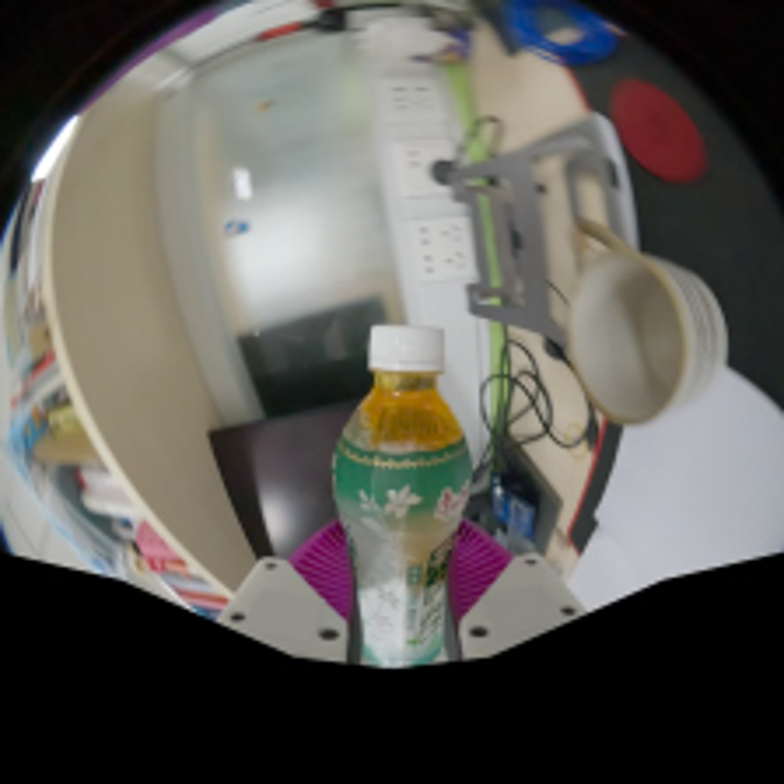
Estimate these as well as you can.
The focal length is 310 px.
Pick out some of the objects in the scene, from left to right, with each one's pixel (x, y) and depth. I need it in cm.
- book: [215, 603]; 43.4 cm
- white power strip: [460, 246]; 36.0 cm
- black cable: [533, 386]; 38.7 cm

